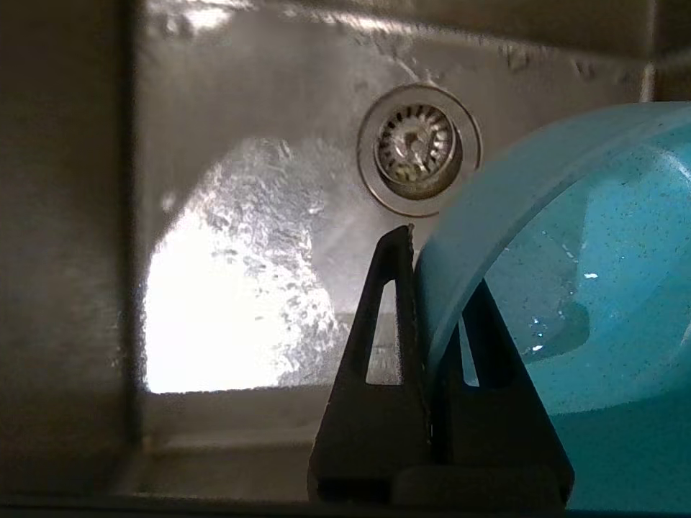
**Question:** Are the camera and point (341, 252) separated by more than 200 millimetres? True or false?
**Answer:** True.

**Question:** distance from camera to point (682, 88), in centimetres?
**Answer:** 42.3 centimetres.

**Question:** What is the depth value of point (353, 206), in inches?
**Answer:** 16.3 inches.

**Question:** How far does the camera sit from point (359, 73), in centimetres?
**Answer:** 39.8 centimetres.

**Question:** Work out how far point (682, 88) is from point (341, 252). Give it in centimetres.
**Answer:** 35.5 centimetres.

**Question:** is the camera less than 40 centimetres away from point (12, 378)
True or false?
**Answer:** True.

